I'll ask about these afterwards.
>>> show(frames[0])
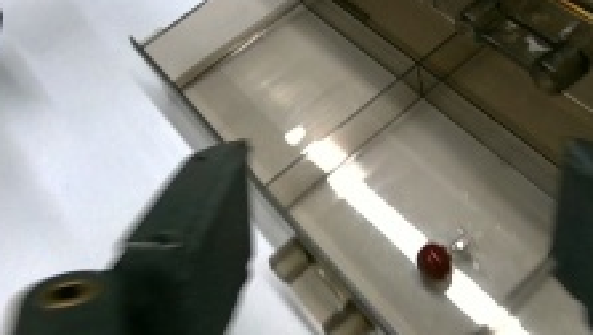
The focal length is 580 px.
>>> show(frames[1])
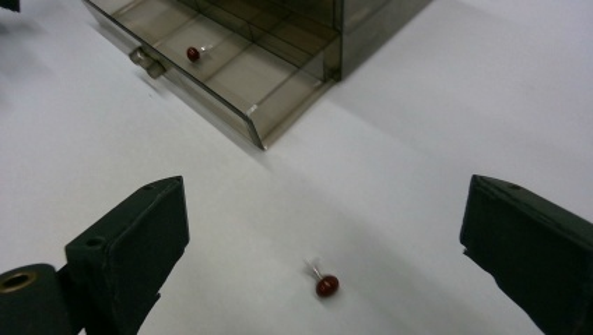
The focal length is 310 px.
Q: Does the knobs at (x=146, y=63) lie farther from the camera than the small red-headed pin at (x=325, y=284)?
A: yes
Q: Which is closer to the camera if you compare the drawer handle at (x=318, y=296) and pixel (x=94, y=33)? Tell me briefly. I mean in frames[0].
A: Going with the drawer handle at (x=318, y=296).
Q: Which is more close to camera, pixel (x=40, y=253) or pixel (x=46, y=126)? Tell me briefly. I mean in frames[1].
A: That would be pixel (x=40, y=253).
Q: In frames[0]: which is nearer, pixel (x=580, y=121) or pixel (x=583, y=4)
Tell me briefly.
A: It's pixel (x=583, y=4).
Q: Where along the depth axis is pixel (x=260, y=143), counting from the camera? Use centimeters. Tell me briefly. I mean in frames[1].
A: It's 18.0 cm away.
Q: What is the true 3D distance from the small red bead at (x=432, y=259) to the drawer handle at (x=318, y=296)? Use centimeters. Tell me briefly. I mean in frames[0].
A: I get 3.3 cm.
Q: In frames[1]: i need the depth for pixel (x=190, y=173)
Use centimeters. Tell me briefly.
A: Around 18.3 cm.
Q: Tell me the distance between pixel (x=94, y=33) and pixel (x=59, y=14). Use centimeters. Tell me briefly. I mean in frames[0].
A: approx 2.7 cm
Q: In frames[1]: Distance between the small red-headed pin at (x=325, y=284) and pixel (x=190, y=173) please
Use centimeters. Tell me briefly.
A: ~10.3 cm
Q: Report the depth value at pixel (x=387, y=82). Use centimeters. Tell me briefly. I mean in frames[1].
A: About 20.5 cm from the camera.
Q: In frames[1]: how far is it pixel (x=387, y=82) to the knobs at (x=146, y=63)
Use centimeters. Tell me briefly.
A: About 17.1 cm, straight-line.
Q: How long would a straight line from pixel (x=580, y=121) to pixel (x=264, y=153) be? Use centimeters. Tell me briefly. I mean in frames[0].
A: The distance is about 10.5 cm.
